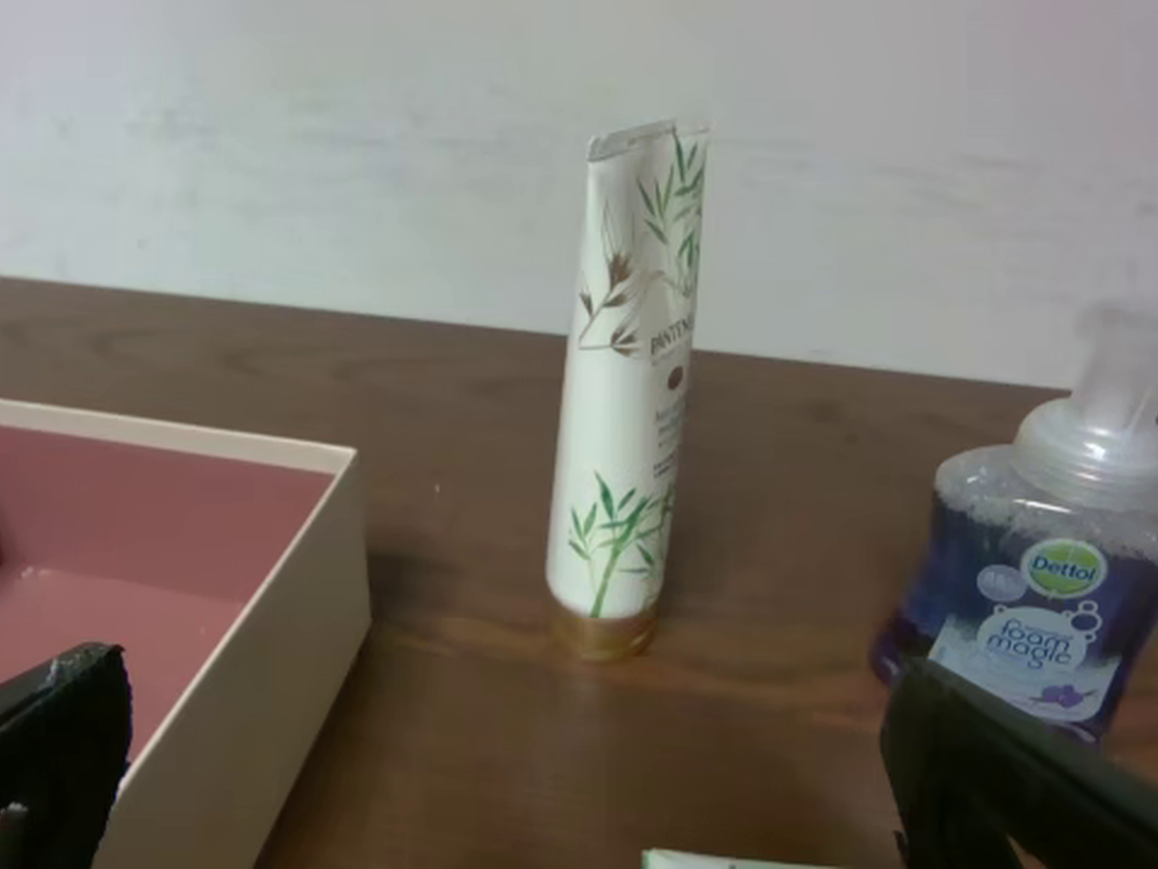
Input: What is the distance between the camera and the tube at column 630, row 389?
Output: ~266 mm
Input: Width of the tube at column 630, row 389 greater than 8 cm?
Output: nope
